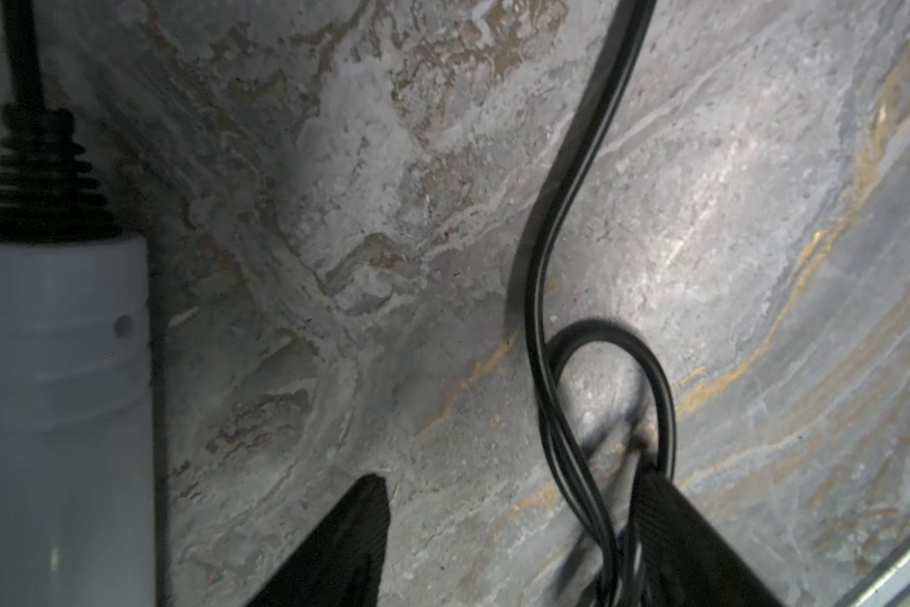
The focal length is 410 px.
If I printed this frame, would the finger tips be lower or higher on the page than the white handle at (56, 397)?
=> lower
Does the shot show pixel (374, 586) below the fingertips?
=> yes
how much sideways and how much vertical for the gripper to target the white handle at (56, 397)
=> 10.8 cm left, 1.8 cm up
